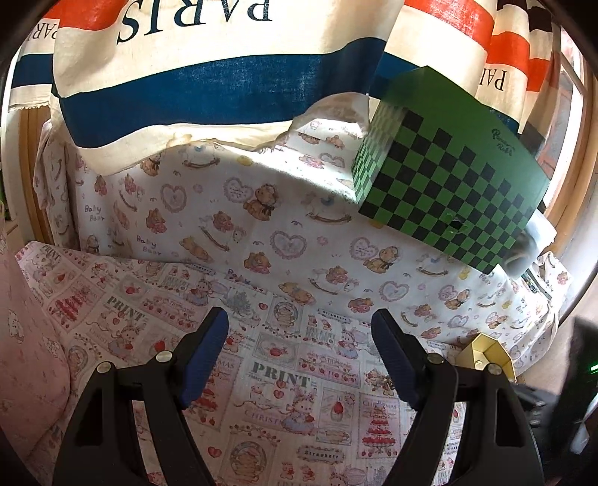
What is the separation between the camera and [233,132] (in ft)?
0.641

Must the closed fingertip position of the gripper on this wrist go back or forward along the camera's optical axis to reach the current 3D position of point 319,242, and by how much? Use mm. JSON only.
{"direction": "forward", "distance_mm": 92}

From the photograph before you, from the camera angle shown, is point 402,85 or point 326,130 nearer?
point 402,85

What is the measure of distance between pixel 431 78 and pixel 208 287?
28.6 cm

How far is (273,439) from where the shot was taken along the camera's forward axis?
0.448 feet

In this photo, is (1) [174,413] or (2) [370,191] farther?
(2) [370,191]

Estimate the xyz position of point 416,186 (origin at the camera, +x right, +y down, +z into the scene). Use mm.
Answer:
(91, -49, 154)

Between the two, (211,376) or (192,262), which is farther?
(192,262)

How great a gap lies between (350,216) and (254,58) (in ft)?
0.528

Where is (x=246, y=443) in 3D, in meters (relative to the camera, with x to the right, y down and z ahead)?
(-0.040, 0.150, 0.127)

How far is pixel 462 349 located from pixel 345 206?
1.068 ft

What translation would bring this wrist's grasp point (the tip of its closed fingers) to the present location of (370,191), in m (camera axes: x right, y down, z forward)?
(0.056, -0.079, 0.035)

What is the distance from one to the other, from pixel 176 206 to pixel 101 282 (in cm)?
13.2

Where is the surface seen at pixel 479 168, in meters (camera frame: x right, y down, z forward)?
(0.145, -0.065, 0.131)

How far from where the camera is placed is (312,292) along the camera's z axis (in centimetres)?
26.0

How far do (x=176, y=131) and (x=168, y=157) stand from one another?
3.1 cm

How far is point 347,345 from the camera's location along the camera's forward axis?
241mm

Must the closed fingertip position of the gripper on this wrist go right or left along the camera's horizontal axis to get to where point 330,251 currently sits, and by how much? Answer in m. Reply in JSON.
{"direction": "right", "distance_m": 0.033}

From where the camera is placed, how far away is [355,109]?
130 mm

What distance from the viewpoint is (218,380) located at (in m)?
0.165

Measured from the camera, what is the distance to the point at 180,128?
172mm

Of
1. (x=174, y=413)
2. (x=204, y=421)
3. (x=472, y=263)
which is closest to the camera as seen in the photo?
(x=174, y=413)

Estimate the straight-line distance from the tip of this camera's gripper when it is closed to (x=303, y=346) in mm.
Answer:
111

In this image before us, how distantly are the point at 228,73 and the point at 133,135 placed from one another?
10.5 centimetres

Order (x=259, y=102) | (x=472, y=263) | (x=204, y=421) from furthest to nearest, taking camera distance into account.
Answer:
(x=472, y=263) > (x=259, y=102) > (x=204, y=421)

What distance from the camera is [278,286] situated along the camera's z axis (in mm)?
262

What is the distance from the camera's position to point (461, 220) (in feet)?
0.528
